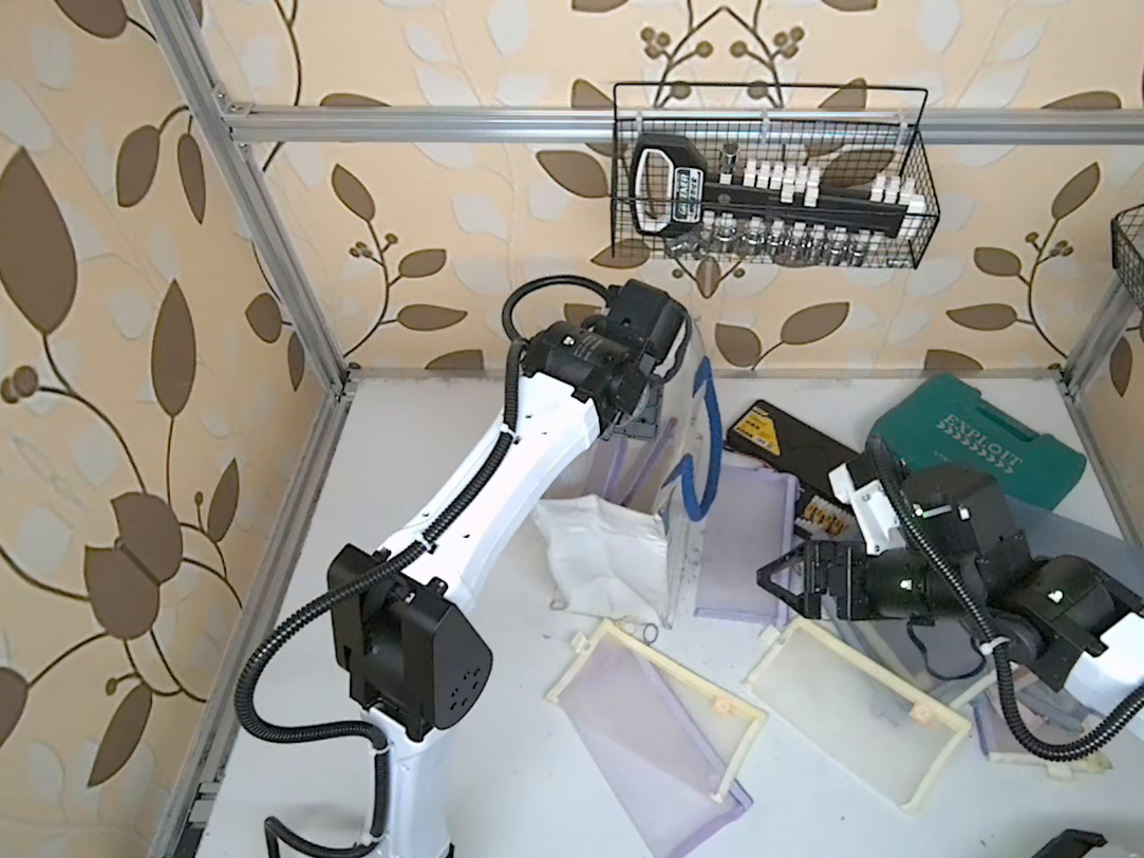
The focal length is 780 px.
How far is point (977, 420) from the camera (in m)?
1.119
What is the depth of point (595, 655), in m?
0.930
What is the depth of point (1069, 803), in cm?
82.4
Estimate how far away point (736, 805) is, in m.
0.828
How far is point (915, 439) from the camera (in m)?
1.091
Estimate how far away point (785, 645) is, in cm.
93.5
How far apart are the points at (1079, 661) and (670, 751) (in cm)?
47.8
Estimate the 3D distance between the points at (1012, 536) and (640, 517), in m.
0.352
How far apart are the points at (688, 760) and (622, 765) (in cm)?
7.2
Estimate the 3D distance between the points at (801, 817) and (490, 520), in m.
0.527
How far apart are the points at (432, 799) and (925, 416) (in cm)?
82.2
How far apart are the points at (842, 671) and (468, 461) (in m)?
0.560
